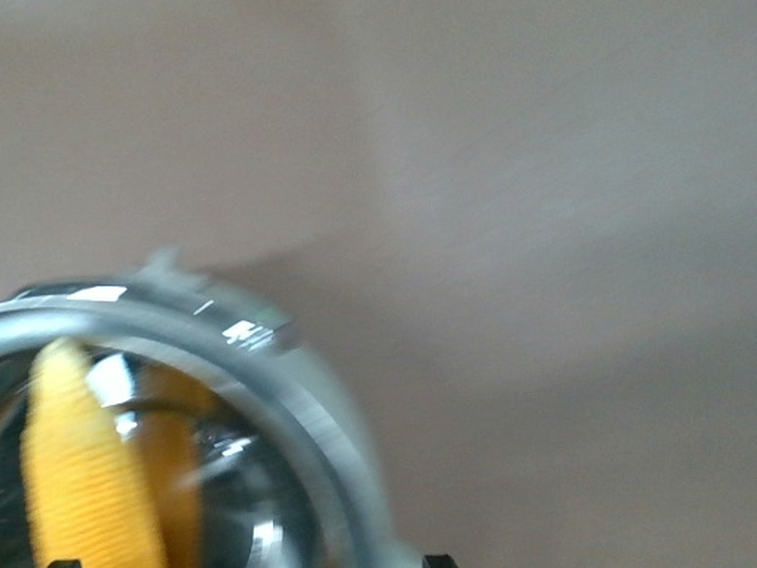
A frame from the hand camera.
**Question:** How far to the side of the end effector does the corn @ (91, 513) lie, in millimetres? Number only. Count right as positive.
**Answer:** -62

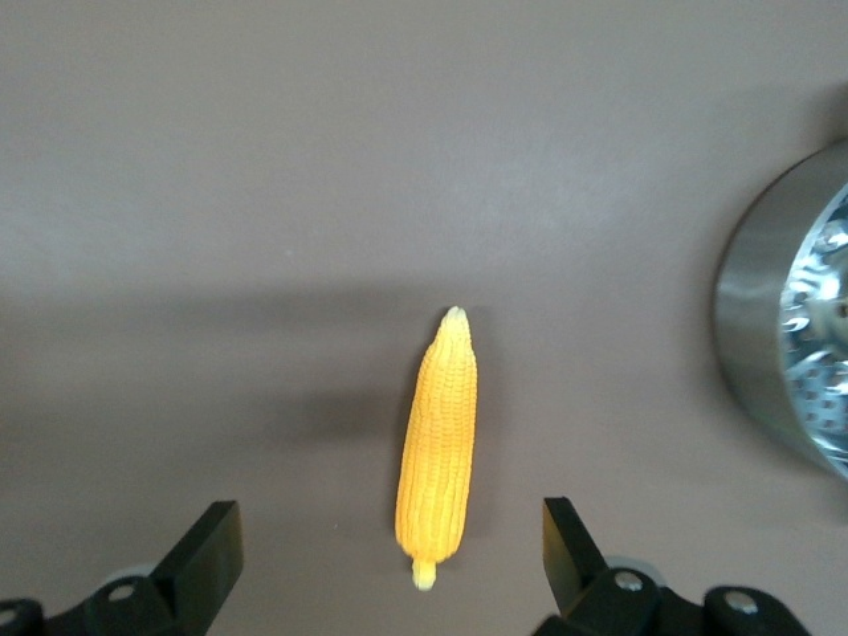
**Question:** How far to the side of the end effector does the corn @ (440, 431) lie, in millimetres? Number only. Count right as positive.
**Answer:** +21

